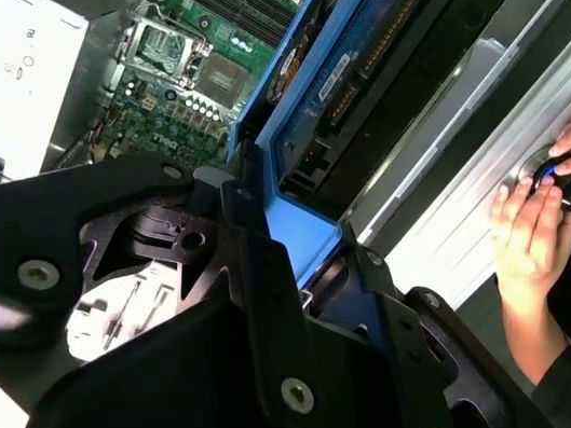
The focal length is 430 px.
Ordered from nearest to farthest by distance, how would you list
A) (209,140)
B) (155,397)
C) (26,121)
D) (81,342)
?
1. (155,397)
2. (26,121)
3. (209,140)
4. (81,342)

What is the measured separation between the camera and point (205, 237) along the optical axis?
108 mm

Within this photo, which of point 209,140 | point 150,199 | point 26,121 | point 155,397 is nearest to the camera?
point 155,397

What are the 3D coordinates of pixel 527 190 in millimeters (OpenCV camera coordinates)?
(270, -27, 490)

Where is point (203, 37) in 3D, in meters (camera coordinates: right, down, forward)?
(-0.075, -0.161, 0.386)

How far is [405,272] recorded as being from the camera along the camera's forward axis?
569 mm

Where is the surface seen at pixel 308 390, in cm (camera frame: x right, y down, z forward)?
(0.4, 2.8, 6.7)

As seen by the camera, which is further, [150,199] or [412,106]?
[412,106]

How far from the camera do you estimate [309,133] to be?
0.137 m

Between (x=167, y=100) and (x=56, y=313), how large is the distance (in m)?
0.383

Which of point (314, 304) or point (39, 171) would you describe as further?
point (39, 171)

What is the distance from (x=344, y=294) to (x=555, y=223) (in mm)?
447

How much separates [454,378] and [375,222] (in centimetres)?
22.3

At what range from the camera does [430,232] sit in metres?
0.541

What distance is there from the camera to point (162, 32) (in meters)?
0.384

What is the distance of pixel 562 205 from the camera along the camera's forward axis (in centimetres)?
47.9

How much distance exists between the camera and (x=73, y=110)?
1.035 ft

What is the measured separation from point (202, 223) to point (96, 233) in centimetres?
2.8

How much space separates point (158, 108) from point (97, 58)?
0.342 ft

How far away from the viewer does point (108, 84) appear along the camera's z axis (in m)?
0.397

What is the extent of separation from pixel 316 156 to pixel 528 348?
0.588m

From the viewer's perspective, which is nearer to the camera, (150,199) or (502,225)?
(150,199)

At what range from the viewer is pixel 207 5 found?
37.2 centimetres
